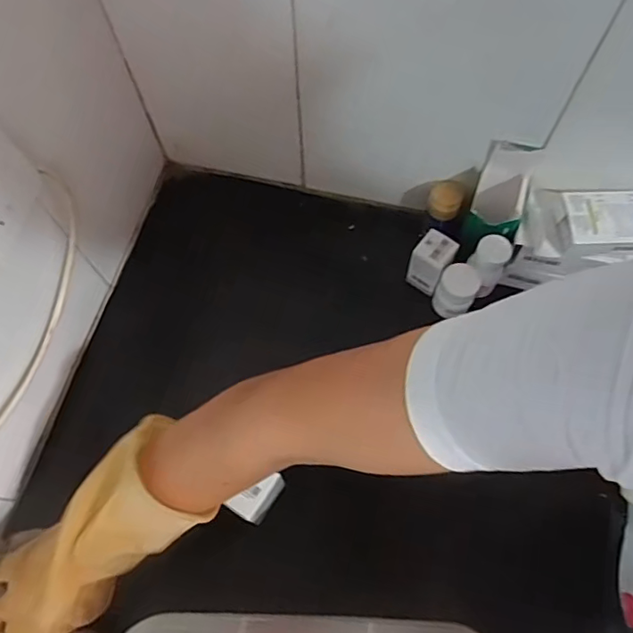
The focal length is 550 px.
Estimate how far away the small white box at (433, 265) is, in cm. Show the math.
Endpoints: (445, 234), (414, 287)
Actual size ≈ 7.1 cm
Apparent size = √((445 − 414)² + (287 − 234)²) = 61 px
Distance from the camera = focal length × actual size ÷ apparent size = 550 × 7.1 ÷ 61 = 64.0 cm
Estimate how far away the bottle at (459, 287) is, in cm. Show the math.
Endpoints: (468, 264), (444, 318)
Actual size ≈ 6.7 cm
Apparent size = √((468 − 444)² + (318 − 264)²) = 59 px
Distance from the camera = focal length × actual size ÷ apparent size = 550 × 6.7 ÷ 59 = 62.5 cm
